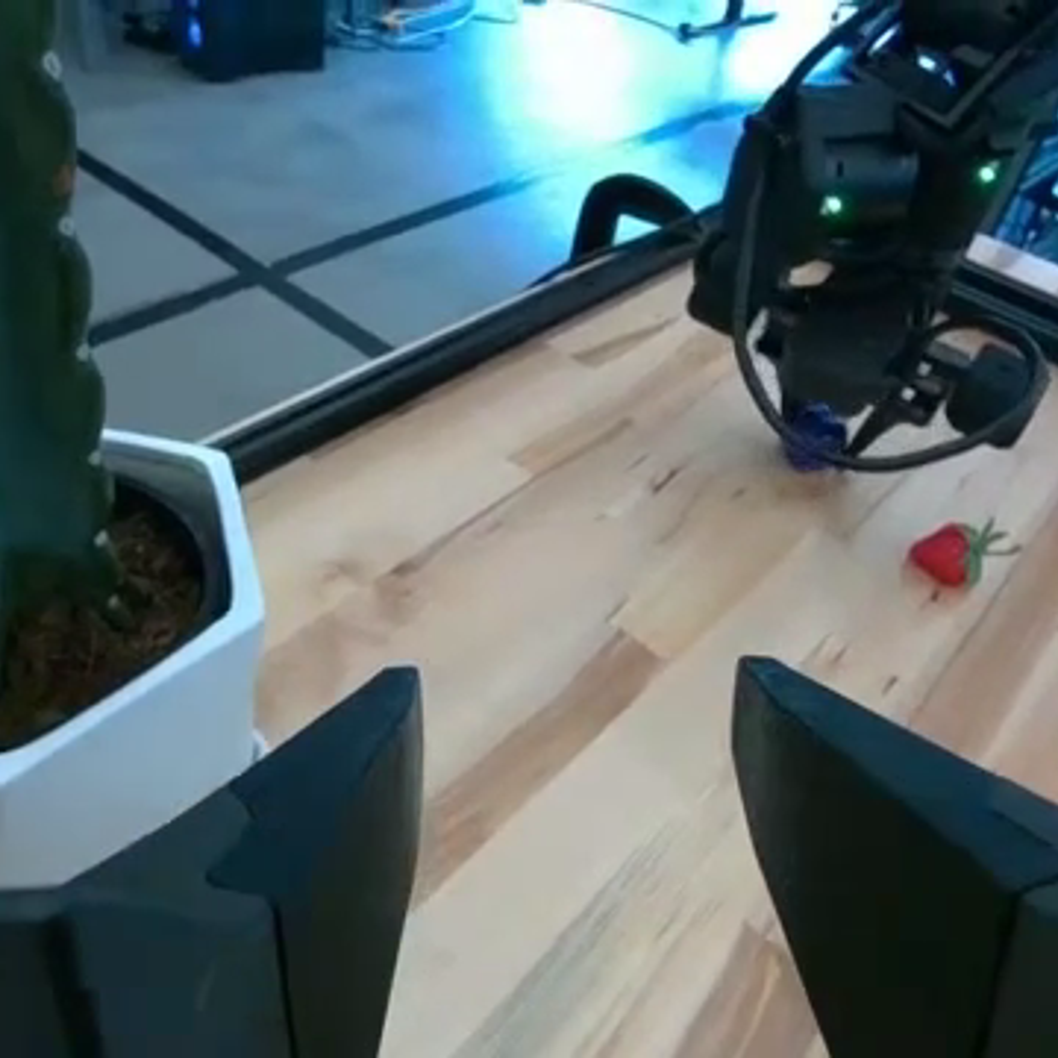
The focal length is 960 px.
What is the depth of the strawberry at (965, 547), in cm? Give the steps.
Actual size ~ 4.6 cm
Opposite edges: (929, 575), (992, 527)
Size in pixels = sqrt((992 - 929)**2 + (575 - 527)**2) = 79 px
Distance = focal length * actual size / size in pixels = 960 * 4.6 / 79 = 55.9 cm
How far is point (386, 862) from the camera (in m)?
0.084
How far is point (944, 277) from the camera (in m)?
0.457
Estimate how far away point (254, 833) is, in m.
0.066
